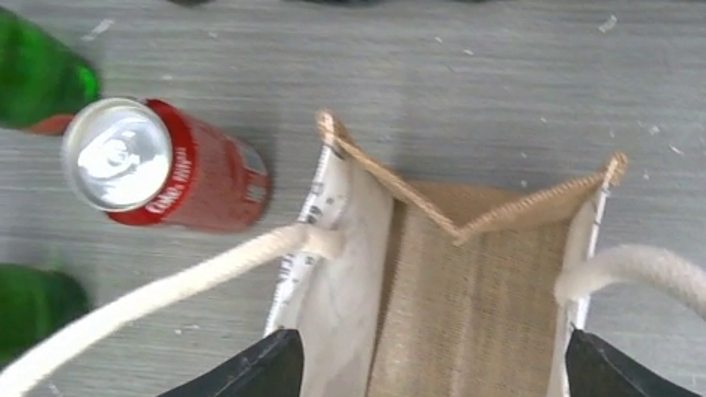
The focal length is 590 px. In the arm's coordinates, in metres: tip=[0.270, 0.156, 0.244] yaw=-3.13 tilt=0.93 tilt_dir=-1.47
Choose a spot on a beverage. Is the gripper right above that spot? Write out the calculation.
Beverage: pixel (143, 161)
Where the gripper would land: (479, 319)
Offset right in the image ~ -0.153 m
Offset up in the image ~ 0.078 m
Image right, in the arm's axes = (cos(yaw), sin(yaw)) = (cos(-3.13), sin(-3.13)) = (-1.000, -0.012)
Image up, in the arm's axes = (-sin(yaw), cos(yaw)) = (0.012, -1.000)
Move = offset right * image right + offset up * image up = -0.153 * (-1.000, -0.012) + 0.078 * (0.012, -1.000) = (0.154, -0.076) m
Goal = tip + move = (0.270, 0.156) + (0.154, -0.076) = (0.424, 0.080) m
Length of the move = sqrt(0.154**2 + (-0.076)**2) = 0.172 m
Lined up (within 0.02 m)? 0.172 >= 0.02, so no
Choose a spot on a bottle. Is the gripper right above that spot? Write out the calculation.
Bottle: pixel (30, 81)
Where the gripper would land: (479, 319)
Offset right in the image ~ -0.258 m
Offset up in the image ~ 0.140 m
Image right, in the arm's axes = (cos(yaw), sin(yaw)) = (cos(-3.13), sin(-3.13)) = (-1.000, -0.012)
Image up, in the arm's axes = (-sin(yaw), cos(yaw)) = (0.012, -1.000)
Move = offset right * image right + offset up * image up = -0.258 * (-1.000, -0.012) + 0.140 * (0.012, -1.000) = (0.260, -0.137) m
Goal = tip + move = (0.270, 0.156) + (0.260, -0.137) = (0.530, 0.019) m
Length of the move = sqrt(0.260**2 + (-0.137)**2) = 0.294 m
Lined up (within 0.02 m)? 0.294 >= 0.02, so no
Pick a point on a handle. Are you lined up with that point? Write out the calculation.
Handle: pixel (20, 378)
Where the gripper would land: (479, 319)
Offset right in the image ~ -0.138 m
Offset up in the image ~ -0.014 m
Image right, in the arm's axes = (cos(yaw), sin(yaw)) = (cos(-3.13), sin(-3.13)) = (-1.000, -0.012)
Image up, in the arm's axes = (-sin(yaw), cos(yaw)) = (0.012, -1.000)
Move = offset right * image right + offset up * image up = -0.138 * (-1.000, -0.012) + (-0.014) * (0.012, -1.000) = (0.138, 0.016) m
Goal = tip + move = (0.270, 0.156) + (0.138, 0.016) = (0.408, 0.172) m
Length of the move = sqrt(0.138**2 + 0.016**2) = 0.139 m
Lined up (within 0.02 m)? 0.139 >= 0.02, so no
